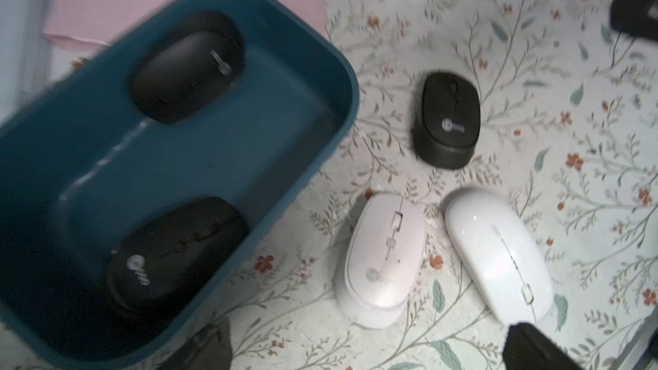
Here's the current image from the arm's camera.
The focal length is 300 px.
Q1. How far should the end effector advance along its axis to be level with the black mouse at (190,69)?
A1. 7.2in

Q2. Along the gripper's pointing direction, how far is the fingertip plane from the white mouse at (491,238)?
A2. 5.1in

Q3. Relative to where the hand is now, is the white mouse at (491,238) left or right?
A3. Right

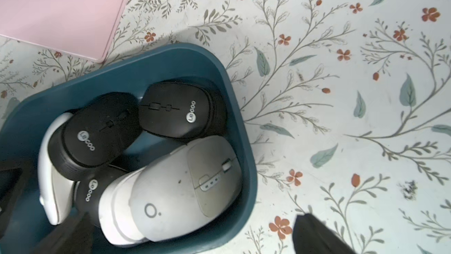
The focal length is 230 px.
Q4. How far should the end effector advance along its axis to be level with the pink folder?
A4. 11.9in

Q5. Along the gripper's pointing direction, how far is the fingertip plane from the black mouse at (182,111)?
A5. 5.2in

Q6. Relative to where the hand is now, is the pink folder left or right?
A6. Left

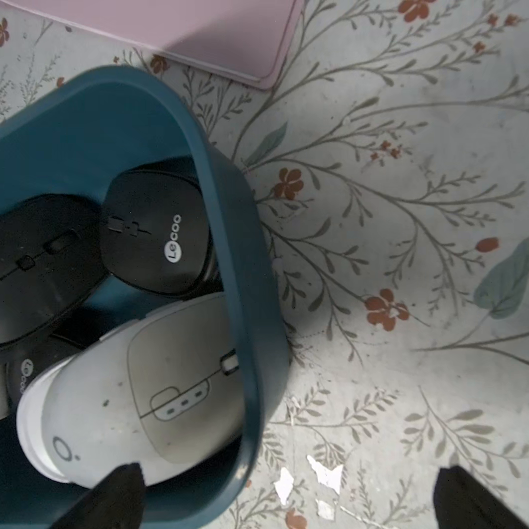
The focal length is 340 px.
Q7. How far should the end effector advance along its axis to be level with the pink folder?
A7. 5.9in

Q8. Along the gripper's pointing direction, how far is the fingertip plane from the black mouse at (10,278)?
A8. 3.4in

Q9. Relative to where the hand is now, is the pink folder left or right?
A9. Left

